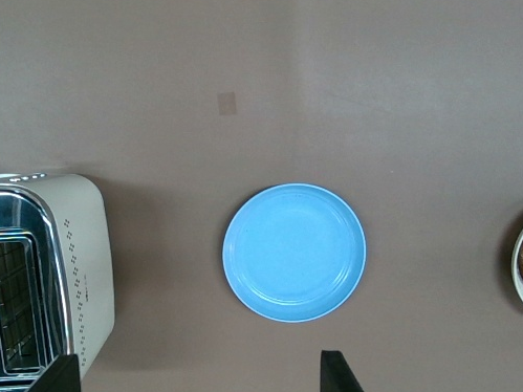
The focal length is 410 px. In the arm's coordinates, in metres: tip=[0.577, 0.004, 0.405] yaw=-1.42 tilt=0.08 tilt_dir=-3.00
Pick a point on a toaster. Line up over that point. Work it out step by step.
Toaster: pixel (84, 255)
Spot straight below the gripper: (221, 202)
Error right in the image ~ -0.154 m
Error up in the image ~ -0.038 m
Image right, in the arm's axes = (cos(yaw), sin(yaw)) = (cos(-1.42), sin(-1.42)) = (0.150, -0.989)
Image up, in the arm's axes = (-sin(yaw), cos(yaw)) = (0.989, 0.150)
Move = error right * image right + error up * image up = -0.154 * (0.150, -0.989) + (-0.038) * (0.989, 0.150) = (-0.061, 0.147) m
Target = tip + move = (0.577, 0.004) + (-0.061, 0.147) = (0.516, 0.151) m
Distance to move = sqrt((-0.061)**2 + 0.147**2) = 0.159 m
Lined up before moving (within 0.02 m)? 0.159 >= 0.02, so no
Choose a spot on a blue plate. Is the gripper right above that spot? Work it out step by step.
Blue plate: pixel (294, 253)
Spot straight below the gripper: (221, 202)
Error right in the image ~ 0.101 m
Error up in the image ~ -0.074 m
Image right, in the arm's axes = (cos(yaw), sin(yaw)) = (cos(-1.42), sin(-1.42)) = (0.150, -0.989)
Image up, in the arm's axes = (-sin(yaw), cos(yaw)) = (0.989, 0.150)
Move = error right * image right + error up * image up = 0.101 * (0.150, -0.989) + (-0.074) * (0.989, 0.150) = (-0.058, -0.111) m
Target = tip + move = (0.577, 0.004) + (-0.058, -0.111) = (0.519, -0.107) m
Distance to move = sqrt((-0.058)**2 + (-0.111)**2) = 0.125 m
Lined up (within 0.02 m)? 0.125 >= 0.02, so no
